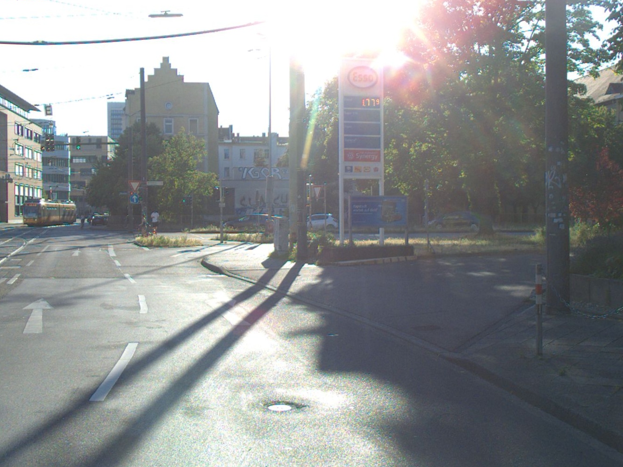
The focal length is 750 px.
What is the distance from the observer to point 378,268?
20.1 m

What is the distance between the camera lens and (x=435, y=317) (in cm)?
1168

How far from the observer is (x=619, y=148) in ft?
241

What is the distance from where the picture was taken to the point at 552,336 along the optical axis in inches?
367

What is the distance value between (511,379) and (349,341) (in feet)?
9.79

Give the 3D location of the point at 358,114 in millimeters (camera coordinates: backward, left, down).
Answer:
(-29583, -1840, -4453)

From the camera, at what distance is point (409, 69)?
33726 millimetres

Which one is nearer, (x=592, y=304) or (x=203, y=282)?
(x=592, y=304)

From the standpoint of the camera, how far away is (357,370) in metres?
7.98

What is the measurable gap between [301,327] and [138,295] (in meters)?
6.17

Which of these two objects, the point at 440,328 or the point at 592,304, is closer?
the point at 440,328

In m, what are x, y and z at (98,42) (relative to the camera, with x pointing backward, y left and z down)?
(-22.83, 6.56, -5.59)

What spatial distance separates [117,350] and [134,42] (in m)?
16.0

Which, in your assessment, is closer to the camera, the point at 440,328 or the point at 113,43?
the point at 440,328

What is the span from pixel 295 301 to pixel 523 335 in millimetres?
6459

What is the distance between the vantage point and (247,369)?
792 cm

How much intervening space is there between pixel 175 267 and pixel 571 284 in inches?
597

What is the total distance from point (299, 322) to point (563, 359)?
4789 mm

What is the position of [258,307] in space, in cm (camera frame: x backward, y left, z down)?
(-1374, 98, 128)

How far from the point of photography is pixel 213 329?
34.9 ft

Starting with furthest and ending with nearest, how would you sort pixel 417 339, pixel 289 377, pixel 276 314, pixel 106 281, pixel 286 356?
1. pixel 106 281
2. pixel 276 314
3. pixel 417 339
4. pixel 286 356
5. pixel 289 377

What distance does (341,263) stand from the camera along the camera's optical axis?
69.9 ft

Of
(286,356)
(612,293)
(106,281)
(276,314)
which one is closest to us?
(286,356)
